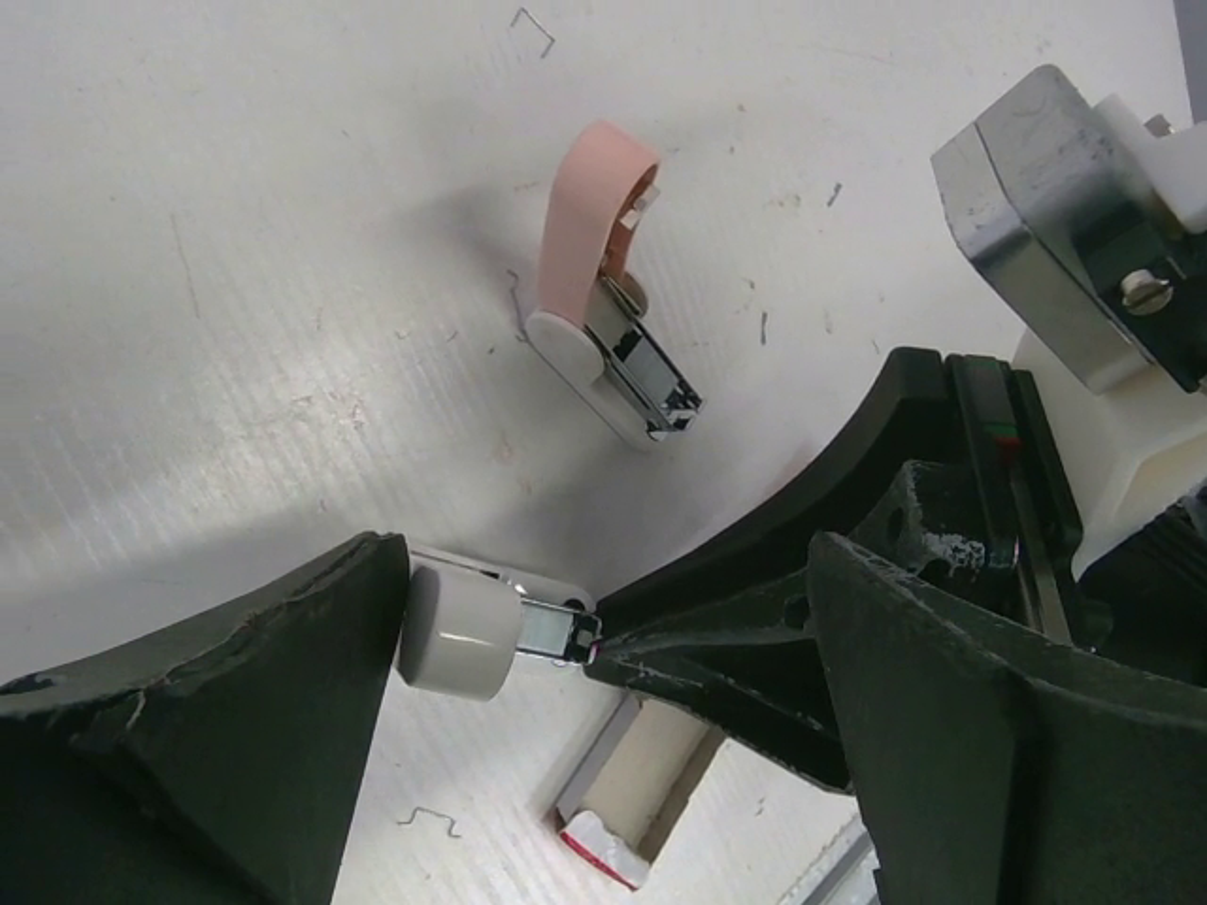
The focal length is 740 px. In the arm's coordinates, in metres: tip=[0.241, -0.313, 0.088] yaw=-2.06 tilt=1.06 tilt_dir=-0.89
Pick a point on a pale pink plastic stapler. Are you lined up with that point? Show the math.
Pale pink plastic stapler: at (585, 329)
Spot straight below the gripper: (463, 535)
Error right in the picture ≈ 0.024 m
Error up in the picture ≈ 0.057 m
Picture right, in the arm's axes = (cos(yaw), sin(yaw)) = (cos(-2.06), sin(-2.06)) = (-0.470, -0.883)
Picture up, in the arm's axes = (-sin(yaw), cos(yaw)) = (0.883, -0.470)
Move = error right * picture right + error up * picture up = 0.024 * (-0.470, -0.883) + 0.057 * (0.883, -0.470) = (0.039, -0.048) m
Target = tip + move = (0.241, -0.313) + (0.039, -0.048) = (0.280, -0.361) m
Distance to move = sqrt(0.039^2 + (-0.048)^2) = 0.062 m
Lined up (within 0.02 m)? 0.062 >= 0.02, so no
